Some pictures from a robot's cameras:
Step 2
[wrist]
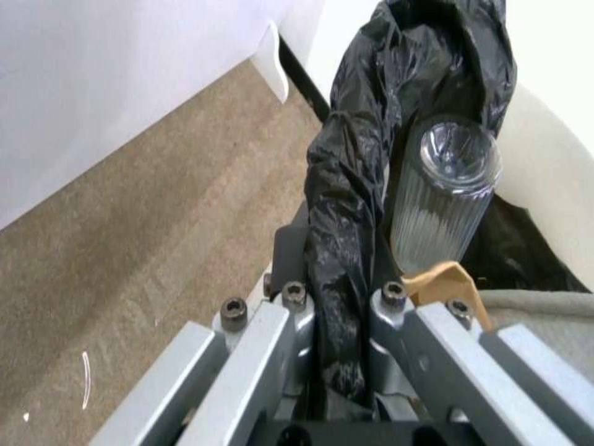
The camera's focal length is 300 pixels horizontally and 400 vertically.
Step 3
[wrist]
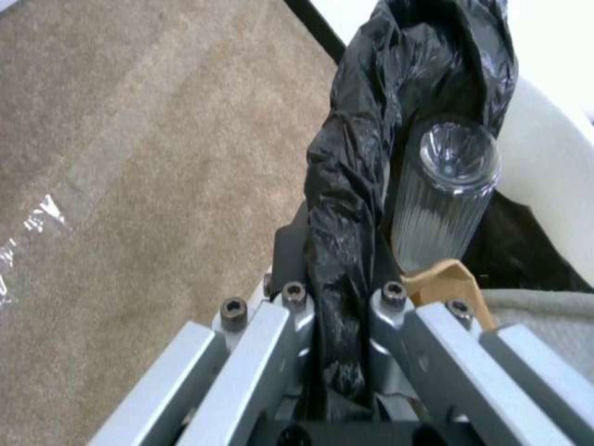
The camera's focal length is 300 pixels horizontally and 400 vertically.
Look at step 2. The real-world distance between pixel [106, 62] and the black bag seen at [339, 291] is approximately 42 cm.
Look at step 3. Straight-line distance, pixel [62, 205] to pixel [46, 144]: 7 cm.
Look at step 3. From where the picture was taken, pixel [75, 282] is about 39 cm away.
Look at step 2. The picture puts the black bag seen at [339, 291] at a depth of 10 cm.
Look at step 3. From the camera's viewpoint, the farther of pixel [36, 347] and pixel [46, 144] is pixel [46, 144].
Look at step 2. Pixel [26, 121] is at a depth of 34 cm.
